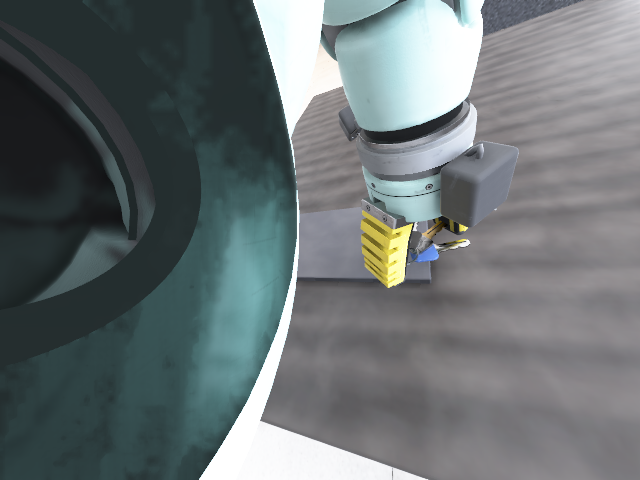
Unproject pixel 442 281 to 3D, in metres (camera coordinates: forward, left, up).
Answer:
(0.245, -0.132, -0.045)

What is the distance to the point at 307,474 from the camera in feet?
2.464

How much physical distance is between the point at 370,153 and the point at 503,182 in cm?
7.3

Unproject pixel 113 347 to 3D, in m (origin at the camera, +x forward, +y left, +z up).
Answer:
(0.015, 0.013, -0.007)

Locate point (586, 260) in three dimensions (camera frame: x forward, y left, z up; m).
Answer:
(0.211, -0.246, -0.019)

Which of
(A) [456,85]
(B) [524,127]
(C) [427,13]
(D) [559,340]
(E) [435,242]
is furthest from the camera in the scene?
(B) [524,127]

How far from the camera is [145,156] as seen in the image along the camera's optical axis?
0.128 feet

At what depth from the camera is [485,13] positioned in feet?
2.473

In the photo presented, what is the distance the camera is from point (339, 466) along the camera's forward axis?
2.415 feet

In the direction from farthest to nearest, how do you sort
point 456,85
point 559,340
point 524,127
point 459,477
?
point 524,127
point 559,340
point 459,477
point 456,85

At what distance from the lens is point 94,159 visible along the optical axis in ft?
0.180

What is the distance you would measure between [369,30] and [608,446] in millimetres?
270

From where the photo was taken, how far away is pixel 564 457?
0.145 metres

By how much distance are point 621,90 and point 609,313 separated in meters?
0.380

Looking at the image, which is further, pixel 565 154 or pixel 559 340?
pixel 565 154

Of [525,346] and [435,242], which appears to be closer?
[525,346]

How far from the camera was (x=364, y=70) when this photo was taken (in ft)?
0.338

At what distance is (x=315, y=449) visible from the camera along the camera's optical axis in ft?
2.577

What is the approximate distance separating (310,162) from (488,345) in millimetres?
471

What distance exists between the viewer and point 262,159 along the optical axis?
0.83 inches

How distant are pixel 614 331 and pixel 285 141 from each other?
0.935 ft

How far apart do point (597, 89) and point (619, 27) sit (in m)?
0.255
